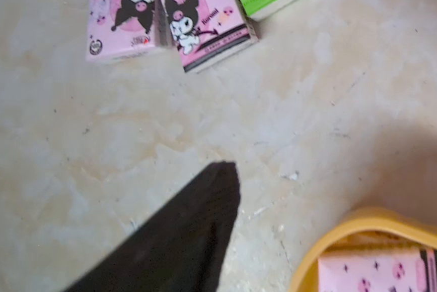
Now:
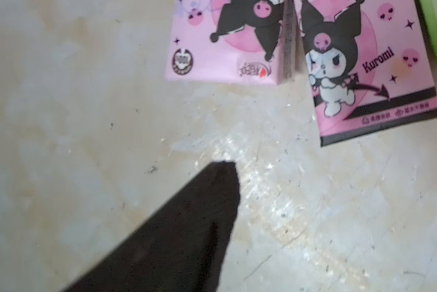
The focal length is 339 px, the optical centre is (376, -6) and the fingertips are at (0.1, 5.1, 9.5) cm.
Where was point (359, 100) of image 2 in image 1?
[202, 40]
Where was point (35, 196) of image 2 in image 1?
[2, 173]
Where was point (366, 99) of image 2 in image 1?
[206, 38]
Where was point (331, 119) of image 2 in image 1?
[187, 55]
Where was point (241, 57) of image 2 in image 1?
[131, 35]
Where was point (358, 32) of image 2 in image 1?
[197, 5]
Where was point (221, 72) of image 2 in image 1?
[120, 47]
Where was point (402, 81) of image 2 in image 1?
[225, 24]
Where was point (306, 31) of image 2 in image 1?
[168, 13]
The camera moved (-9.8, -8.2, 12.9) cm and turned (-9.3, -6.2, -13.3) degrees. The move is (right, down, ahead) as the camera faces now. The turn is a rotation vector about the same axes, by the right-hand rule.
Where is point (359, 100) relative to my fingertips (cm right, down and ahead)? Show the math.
Same point in image 1: (202, 40)
Lens distortion: small
With the camera's turn undone = (202, 40) rotated by (9.3, 6.2, 13.3) degrees = (246, -51)
Disparity in y = -51 - 100 = -151 px
Pixels from centre = -51 - (-6) = -45 px
Depth = (focal length * move down - pixels from centre * move ahead) / disparity = (339 * (-8.2) - (-45) * 12.9) / (-151) = (-2779.8 - (-580.5)) / (-151) = -2199.3 / (-151) = 14.6 cm
Right of the camera ≈ -0.7 cm
Down from the camera ≈ 4.2 cm
Offset = (right, down, depth) - fingertips = (-0.7, 4.2, 14.6) - (0.1, 5.1, 9.5) = (-0.8, -0.9, 5.1) cm
Is that point where the fingertips would close? no
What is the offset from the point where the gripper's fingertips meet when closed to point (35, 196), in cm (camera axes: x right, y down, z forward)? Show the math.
Same point in image 1: (2, 173)
Lens distortion: small
With the camera's turn undone = (2, 173) rotated by (9.3, 6.2, 13.3) degrees = (69, 22)
Disparity in y = 22 - 196 = -174 px
Pixels from centre = 22 - (-6) = 28 px
Depth = (focal length * move down - pixels from centre * move ahead) / disparity = (339 * (-8.2) - 28 * 12.9) / (-174) = (-2779.8 - 361.2) / (-174) = -3141 / (-174) = 18.1 cm
Right of the camera ≈ -18.3 cm
Down from the camera ≈ 10.1 cm
Offset = (right, down, depth) - fingertips = (-18.3, 10.1, 18.1) - (0.1, 5.1, 9.5) = (-18.4, 5.0, 8.6) cm
Is that point where the fingertips would close? no
